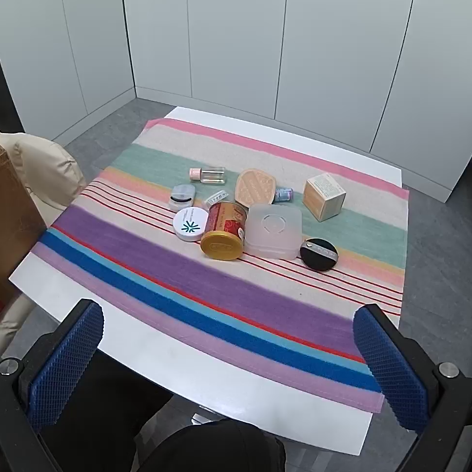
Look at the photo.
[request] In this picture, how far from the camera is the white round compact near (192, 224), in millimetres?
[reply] approx. 435mm
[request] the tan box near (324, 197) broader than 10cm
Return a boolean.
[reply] false
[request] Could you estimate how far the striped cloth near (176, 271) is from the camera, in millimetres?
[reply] approx. 399mm
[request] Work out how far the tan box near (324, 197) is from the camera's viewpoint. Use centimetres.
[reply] approx. 42.5cm
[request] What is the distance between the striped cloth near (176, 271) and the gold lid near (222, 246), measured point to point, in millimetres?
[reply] approx. 72mm
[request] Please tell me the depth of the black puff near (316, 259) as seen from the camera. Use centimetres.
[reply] approx. 39.9cm
